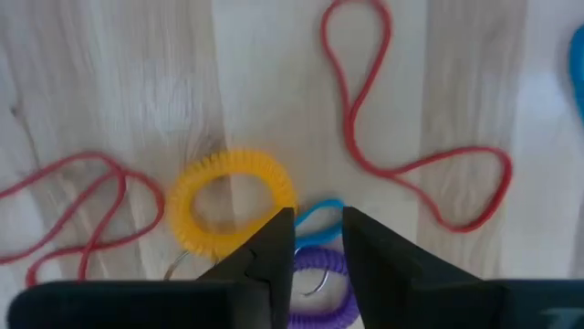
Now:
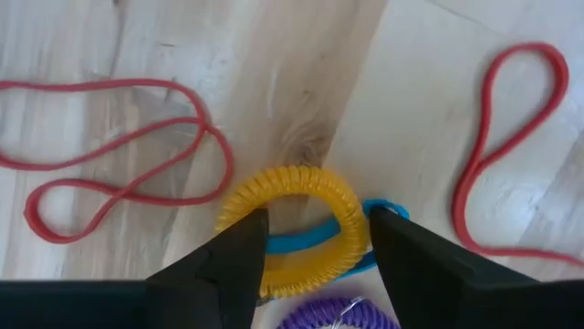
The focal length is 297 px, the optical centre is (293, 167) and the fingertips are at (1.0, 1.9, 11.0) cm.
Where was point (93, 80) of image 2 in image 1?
[27, 176]
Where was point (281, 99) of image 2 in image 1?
[169, 128]
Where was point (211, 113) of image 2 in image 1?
[124, 161]
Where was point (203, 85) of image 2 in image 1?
[105, 144]
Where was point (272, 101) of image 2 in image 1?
[165, 134]
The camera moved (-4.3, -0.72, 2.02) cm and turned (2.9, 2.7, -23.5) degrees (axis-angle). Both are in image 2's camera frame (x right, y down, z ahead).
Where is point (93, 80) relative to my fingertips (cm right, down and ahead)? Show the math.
In image 1: (27, 176)
Lens distortion: small
With the camera's turn undone = (27, 176) rotated by (-2.9, -2.7, 23.5) degrees = (19, 78)
Parallax in x = 19 - 93 = -74 px
Pixels from centre = 19 - 293 = -274 px
Depth = (focal length * move right - pixels from centre * move ahead) / parallax = (297 * (-4.3) - (-274) * 2.02) / (-74) = (-1277.1 - (-553.48)) / (-74) = -723.62 / (-74) = 9.8 cm
Right of the camera = (x - centre x) * depth / focal length = (93 - 293) * 9.8 / 297 = -6.6 cm
Down from the camera = (y - centre y) * depth / focal length = (80 - 167) * 9.8 / 297 = -2.9 cm
From the fingertips = (right, down, depth) - fingertips = (-6.6, -2.9, 9.8) - (1.0, 1.9, 11.0) = (-7.6, -4.8, -1.2) cm
Between the fingers? no
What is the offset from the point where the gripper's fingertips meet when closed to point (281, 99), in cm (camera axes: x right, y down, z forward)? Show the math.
In image 1: (169, 128)
Lens distortion: small
With the camera's turn undone = (169, 128) rotated by (-2.9, -2.7, 23.5) degrees = (177, 93)
Parallax in x = 177 - 281 = -104 px
Pixels from centre = 177 - 293 = -116 px
Depth = (focal length * move right - pixels from centre * move ahead) / parallax = (297 * (-4.3) - (-116) * 2.02) / (-104) = (-1277.1 - (-234.32)) / (-104) = -1042.78 / (-104) = 10.0 cm
Right of the camera = (x - centre x) * depth / focal length = (281 - 293) * 10.0 / 297 = -0.4 cm
Down from the camera = (y - centre y) * depth / focal length = (99 - 167) * 10.0 / 297 = -2.3 cm
From the fingertips = (right, down, depth) - fingertips = (-0.4, -2.3, 10.0) - (1.0, 1.9, 11.0) = (-1.4, -4.2, -1.0) cm
Between the fingers? no
